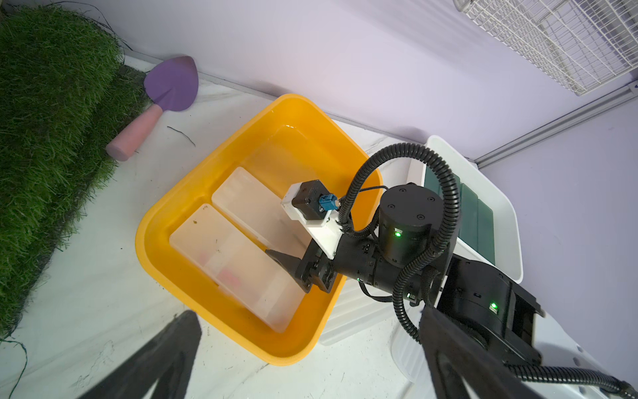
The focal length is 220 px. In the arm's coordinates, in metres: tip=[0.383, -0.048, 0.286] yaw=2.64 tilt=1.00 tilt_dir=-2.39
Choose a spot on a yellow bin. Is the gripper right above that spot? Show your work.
Yellow bin: pixel (291, 146)
Where the gripper would land: (234, 317)
Offset right in the picture ≈ 0.068 m
Offset up in the picture ≈ 0.285 m
Picture right, in the arm's axes = (cos(yaw), sin(yaw)) = (cos(2.64), sin(2.64)) = (-0.877, 0.481)
Picture up, in the arm's axes = (-sin(yaw), cos(yaw)) = (-0.481, -0.877)
Move = offset right · picture right + offset up · picture up = 0.068 · (-0.877, 0.481) + 0.285 · (-0.481, -0.877) = (-0.197, -0.217) m
Goal = tip + move = (0.383, -0.048) + (-0.197, -0.217) = (0.186, -0.265) m
Distance to move = √((-0.197)² + (-0.217)²) = 0.293 m
Lined up (within 0.02 m)? 0.293 ≥ 0.02, so no
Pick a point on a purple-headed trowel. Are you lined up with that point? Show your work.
Purple-headed trowel: pixel (171, 82)
Where the gripper would land: (234, 317)
Offset right in the picture ≈ -0.149 m
Offset up in the picture ≈ 0.329 m
Picture right, in the arm's axes = (cos(yaw), sin(yaw)) = (cos(2.64), sin(2.64)) = (-0.877, 0.481)
Picture up, in the arm's axes = (-sin(yaw), cos(yaw)) = (-0.481, -0.877)
Move = offset right · picture right + offset up · picture up = -0.149 · (-0.877, 0.481) + 0.329 · (-0.481, -0.877) = (-0.028, -0.360) m
Goal = tip + move = (0.383, -0.048) + (-0.028, -0.360) = (0.355, -0.408) m
Distance to move = √((-0.028)² + (-0.360)²) = 0.361 m
Lined up (within 0.02 m)? 0.361 ≥ 0.02, so no
